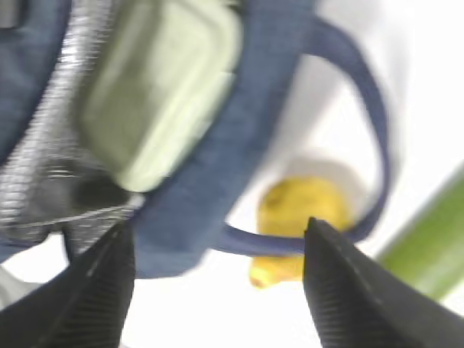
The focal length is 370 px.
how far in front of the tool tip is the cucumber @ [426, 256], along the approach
3.4 in
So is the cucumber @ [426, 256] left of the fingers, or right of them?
right
